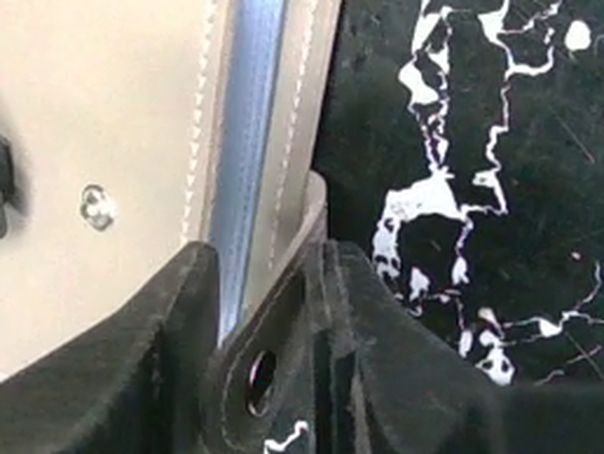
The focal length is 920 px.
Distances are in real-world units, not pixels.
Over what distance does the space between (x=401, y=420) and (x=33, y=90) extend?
0.384 ft

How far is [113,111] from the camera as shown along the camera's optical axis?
159mm

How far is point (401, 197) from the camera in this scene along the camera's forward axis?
0.547 ft

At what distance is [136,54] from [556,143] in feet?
0.233

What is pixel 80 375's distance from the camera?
3.52 inches

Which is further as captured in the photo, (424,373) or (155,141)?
(155,141)

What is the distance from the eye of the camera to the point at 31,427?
74 millimetres

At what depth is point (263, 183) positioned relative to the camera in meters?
0.161

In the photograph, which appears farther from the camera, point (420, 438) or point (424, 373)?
point (424, 373)

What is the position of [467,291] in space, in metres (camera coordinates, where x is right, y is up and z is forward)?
(0.030, -0.011, 0.167)

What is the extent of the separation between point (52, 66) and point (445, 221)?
7.6cm

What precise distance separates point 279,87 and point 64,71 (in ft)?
0.128

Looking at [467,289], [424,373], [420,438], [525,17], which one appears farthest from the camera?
[467,289]

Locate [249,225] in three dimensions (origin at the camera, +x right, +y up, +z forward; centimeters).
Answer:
(-0.9, 0.0, 16.4)

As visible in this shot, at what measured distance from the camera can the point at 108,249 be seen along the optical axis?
0.567 ft

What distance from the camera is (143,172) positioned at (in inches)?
6.33

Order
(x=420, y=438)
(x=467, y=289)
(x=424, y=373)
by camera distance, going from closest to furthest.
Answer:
1. (x=420, y=438)
2. (x=424, y=373)
3. (x=467, y=289)

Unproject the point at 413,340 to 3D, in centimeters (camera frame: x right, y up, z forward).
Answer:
(1.2, -1.2, 9.9)

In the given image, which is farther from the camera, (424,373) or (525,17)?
(525,17)

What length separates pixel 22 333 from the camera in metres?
0.194

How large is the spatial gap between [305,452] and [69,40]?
0.097 meters

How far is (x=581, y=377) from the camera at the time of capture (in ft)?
0.535

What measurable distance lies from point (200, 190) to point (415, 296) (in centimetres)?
4.5
